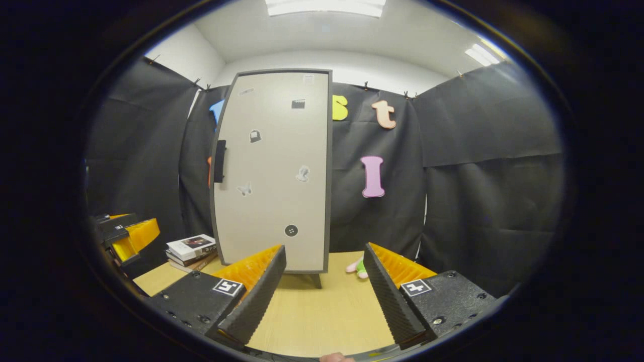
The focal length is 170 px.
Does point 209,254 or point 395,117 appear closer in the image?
point 209,254

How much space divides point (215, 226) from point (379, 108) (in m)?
1.475

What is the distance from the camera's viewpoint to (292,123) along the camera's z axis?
1.519 feet

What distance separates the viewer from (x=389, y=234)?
3.966ft

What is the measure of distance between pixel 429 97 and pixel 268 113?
4.814ft

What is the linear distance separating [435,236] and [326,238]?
1140 millimetres

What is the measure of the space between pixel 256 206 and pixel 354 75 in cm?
164.1

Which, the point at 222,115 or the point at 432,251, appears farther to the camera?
the point at 432,251

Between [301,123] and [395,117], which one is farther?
[395,117]

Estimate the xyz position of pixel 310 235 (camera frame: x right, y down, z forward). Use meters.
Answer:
(-0.038, 0.176, 0.475)

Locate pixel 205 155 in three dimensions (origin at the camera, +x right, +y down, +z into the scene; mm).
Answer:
(-842, -239, 926)

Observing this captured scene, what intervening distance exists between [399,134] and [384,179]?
475mm

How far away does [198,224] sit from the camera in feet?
3.011

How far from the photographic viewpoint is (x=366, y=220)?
1.189m

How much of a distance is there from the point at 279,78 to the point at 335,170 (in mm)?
827

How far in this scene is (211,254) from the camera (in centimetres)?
59.2

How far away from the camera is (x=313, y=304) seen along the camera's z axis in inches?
17.66

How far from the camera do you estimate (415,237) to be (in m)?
1.221

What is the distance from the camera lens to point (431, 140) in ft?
3.717

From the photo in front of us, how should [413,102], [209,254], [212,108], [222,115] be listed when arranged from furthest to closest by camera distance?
[413,102], [212,108], [209,254], [222,115]

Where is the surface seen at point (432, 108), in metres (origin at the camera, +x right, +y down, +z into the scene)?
(0.981, -0.770, 1.049)

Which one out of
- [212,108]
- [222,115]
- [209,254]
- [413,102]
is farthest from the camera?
[413,102]

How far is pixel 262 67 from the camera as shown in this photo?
3.720 ft
